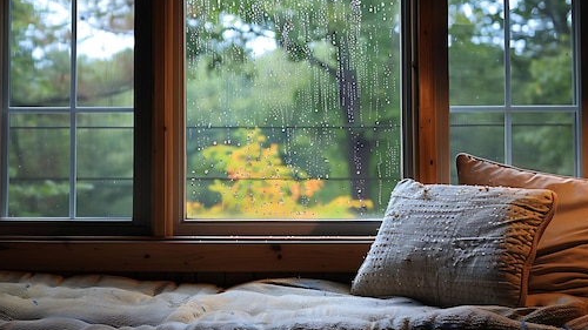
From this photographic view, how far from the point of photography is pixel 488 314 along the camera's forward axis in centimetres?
150

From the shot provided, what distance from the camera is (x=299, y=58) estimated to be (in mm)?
2398

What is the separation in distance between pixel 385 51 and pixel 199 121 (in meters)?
0.72

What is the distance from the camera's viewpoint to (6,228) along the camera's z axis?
238 centimetres

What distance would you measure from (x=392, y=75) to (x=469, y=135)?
35 cm

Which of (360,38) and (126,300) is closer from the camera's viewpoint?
(126,300)

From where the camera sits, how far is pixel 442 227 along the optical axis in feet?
6.19

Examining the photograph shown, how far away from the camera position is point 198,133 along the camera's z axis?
2397 millimetres

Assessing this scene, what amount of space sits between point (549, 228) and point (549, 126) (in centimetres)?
51

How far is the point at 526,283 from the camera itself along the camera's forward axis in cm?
178

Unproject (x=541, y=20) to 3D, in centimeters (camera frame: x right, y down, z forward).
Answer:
(89, -52, 241)

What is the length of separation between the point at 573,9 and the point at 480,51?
0.36 metres

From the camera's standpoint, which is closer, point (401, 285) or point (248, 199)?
point (401, 285)

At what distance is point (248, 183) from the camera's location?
95.0 inches

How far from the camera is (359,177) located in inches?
95.4

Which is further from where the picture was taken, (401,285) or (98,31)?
(98,31)

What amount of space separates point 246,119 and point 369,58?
19.6 inches

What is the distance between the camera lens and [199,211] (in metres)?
2.41

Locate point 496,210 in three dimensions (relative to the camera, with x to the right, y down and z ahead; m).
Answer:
(0.56, 0.13, 1.85)

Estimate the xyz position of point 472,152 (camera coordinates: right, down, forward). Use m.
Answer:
(0.64, -0.05, 2.41)

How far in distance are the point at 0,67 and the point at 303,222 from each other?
49.4 inches
